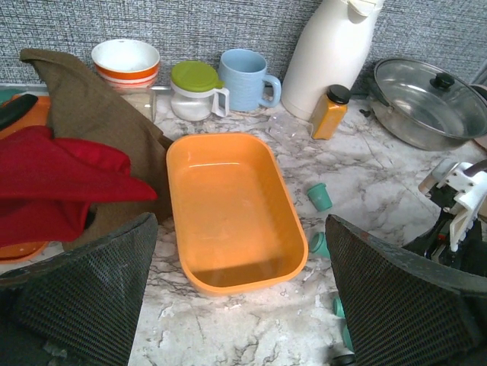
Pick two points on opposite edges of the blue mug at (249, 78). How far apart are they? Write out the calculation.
Real size ≈ 11.9 cm
Endpoints: (244, 50), (255, 109)
Size in pixels = sqrt((255 - 244)^2 + (109 - 50)^2) = 60 px
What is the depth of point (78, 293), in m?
0.082
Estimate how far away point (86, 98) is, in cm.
46.7
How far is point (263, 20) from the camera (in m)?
0.601
